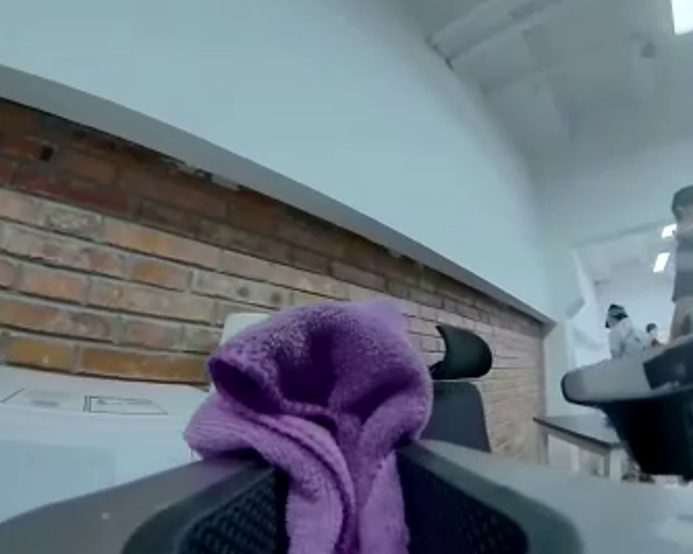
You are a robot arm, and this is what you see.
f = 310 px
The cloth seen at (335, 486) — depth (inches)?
The cloth seen at (335, 486) sits about 3.3in away.

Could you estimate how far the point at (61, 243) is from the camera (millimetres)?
Close to 434mm.

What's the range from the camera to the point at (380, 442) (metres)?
About 0.096m from the camera.

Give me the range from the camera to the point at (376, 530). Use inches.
Somewhere near 3.4in.

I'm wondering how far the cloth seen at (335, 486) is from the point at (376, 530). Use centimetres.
I get 2.4cm.

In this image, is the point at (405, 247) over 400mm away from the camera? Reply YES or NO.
YES

